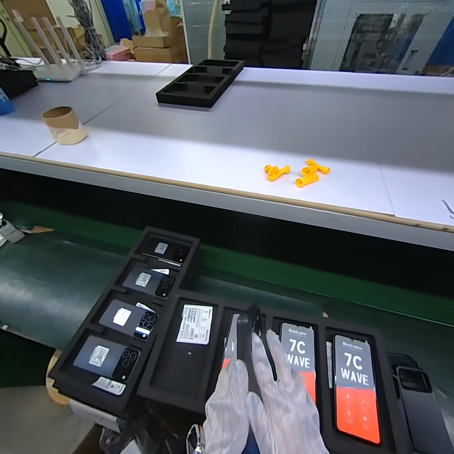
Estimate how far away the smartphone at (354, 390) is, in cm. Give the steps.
Opposite edges: (349, 337), (358, 438)
True span across the view ≈ 20.0 cm
Apparent span = √((358 - 349)² + (438 - 337)²) = 101 px
Focal length ≈ 210 px
Distance = focal length × true span / apparent span = 210 × 20.0 / 101 = 41.6 cm
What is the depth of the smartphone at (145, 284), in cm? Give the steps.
Opposite edges: (129, 274), (172, 288)
True span across the view ≈ 14.3 cm
Apparent span = √((172 - 129)² + (288 - 274)²) = 45 px
Distance = focal length × true span / apparent span = 210 × 14.3 / 45 = 66.7 cm
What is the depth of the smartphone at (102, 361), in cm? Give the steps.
Opposite edges: (79, 350), (133, 367)
True span across the view ≈ 14.5 cm
Apparent span = √((133 - 79)² + (367 - 350)²) = 57 px
Distance = focal length × true span / apparent span = 210 × 14.5 / 57 = 53.4 cm
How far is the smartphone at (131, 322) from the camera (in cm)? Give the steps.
Opposite edges: (105, 309), (153, 327)
True span across the view ≈ 14.7 cm
Apparent span = √((153 - 105)² + (327 - 309)²) = 51 px
Distance = focal length × true span / apparent span = 210 × 14.7 / 51 = 60.5 cm
